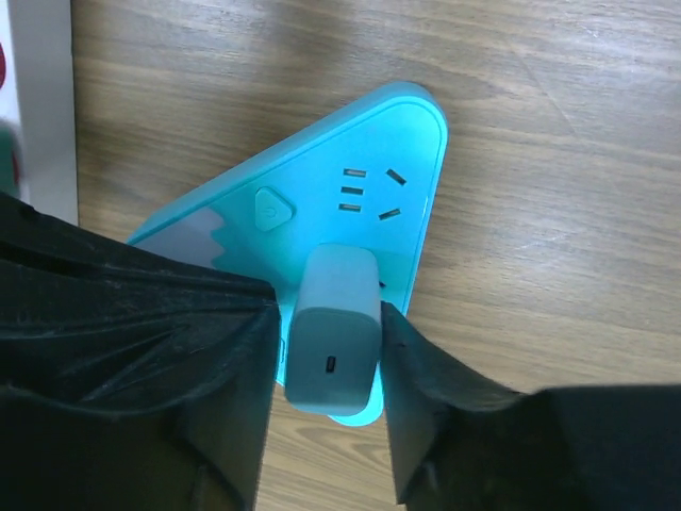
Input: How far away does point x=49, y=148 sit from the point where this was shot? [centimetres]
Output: 19.1 centimetres
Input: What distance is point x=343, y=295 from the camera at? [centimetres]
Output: 12.7 centimetres
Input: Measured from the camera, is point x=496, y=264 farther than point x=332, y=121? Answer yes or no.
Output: yes
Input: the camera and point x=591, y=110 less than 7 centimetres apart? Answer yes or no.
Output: no
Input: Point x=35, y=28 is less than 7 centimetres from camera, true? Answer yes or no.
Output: no
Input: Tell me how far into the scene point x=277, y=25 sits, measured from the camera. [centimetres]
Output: 15.9 centimetres
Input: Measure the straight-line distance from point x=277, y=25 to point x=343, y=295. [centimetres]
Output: 10.8 centimetres
